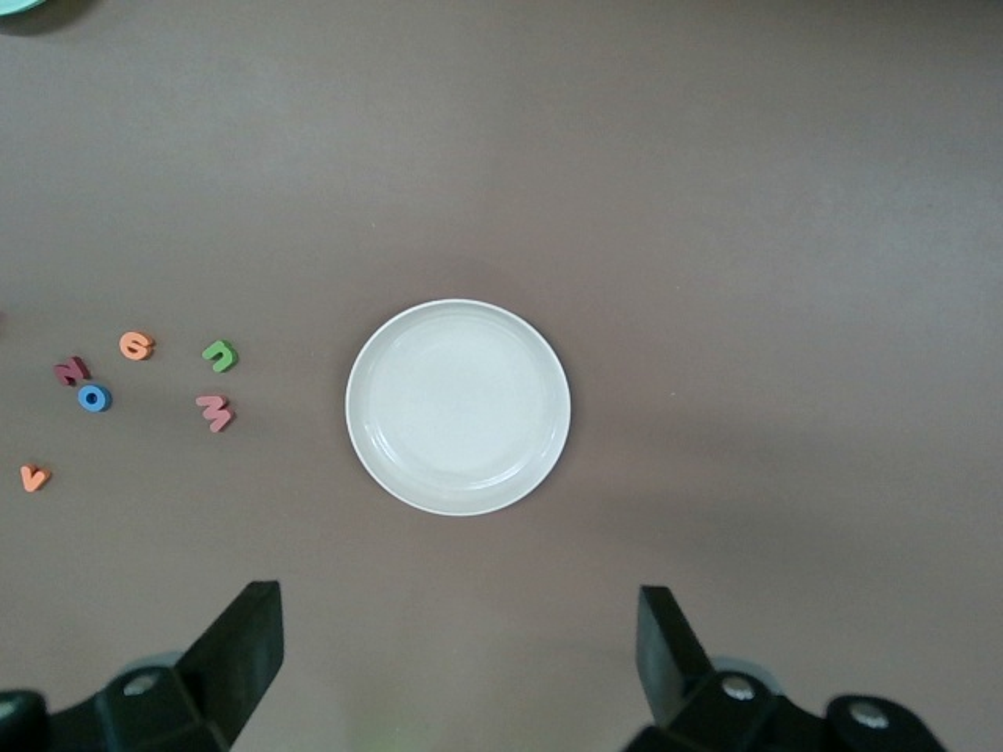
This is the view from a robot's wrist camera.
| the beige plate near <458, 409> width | 20 centimetres. |
